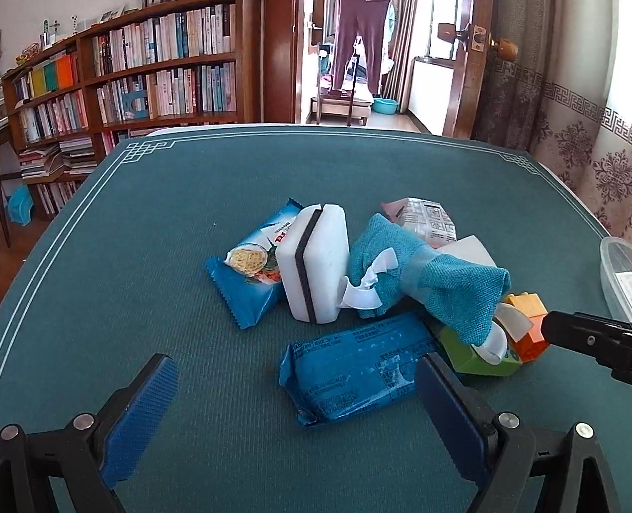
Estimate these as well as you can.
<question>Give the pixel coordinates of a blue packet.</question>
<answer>(357, 372)</answer>
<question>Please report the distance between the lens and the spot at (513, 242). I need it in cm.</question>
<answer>roughly 27.5 cm</answer>
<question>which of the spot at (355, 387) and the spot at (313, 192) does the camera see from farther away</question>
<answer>the spot at (313, 192)</answer>
